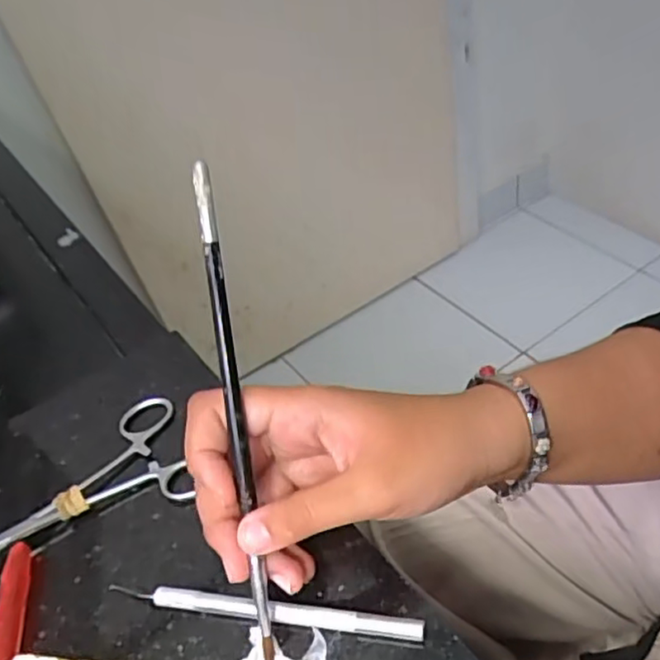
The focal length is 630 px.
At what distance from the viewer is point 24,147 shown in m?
1.097

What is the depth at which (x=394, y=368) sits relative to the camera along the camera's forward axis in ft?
4.788

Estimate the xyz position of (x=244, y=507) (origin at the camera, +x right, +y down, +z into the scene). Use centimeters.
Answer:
(-3.1, 6.7, 23.9)

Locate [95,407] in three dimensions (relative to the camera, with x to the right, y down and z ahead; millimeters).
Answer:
(-127, 44, 369)

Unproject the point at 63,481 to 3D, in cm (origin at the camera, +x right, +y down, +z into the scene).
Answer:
(-13.2, 7.7, 33.5)

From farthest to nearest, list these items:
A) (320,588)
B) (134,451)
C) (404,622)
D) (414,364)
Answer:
(414,364)
(134,451)
(320,588)
(404,622)

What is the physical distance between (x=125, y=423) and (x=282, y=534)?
0.506ft

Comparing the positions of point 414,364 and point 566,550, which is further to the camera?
point 414,364

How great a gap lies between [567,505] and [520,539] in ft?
0.119

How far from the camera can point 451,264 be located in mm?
1616

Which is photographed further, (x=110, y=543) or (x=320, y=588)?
(x=110, y=543)

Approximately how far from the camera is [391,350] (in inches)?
58.03

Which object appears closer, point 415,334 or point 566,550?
point 566,550

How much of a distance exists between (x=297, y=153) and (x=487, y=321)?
0.563 meters

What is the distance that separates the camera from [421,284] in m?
1.559

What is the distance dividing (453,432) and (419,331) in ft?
4.056

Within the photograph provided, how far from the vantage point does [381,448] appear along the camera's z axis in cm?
23.3

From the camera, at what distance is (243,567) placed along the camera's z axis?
0.783 feet

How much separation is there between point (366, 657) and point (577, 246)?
4.992ft

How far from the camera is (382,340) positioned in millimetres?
1482

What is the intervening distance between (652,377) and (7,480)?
0.333 metres

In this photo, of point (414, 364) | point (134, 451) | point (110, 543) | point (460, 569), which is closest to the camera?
point (110, 543)

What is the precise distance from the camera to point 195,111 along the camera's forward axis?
1103 mm
